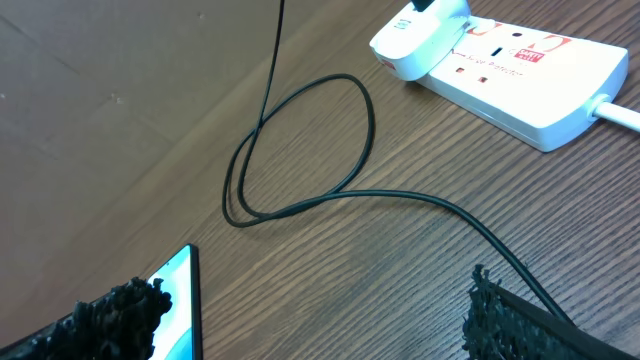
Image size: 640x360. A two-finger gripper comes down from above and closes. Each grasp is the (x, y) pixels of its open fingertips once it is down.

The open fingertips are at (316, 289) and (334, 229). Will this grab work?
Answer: No

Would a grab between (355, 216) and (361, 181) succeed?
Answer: Yes

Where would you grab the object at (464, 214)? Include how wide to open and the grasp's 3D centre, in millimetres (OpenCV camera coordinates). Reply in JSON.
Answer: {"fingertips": [[344, 218], [352, 184]], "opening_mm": 30, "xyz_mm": [24, 18, 254]}

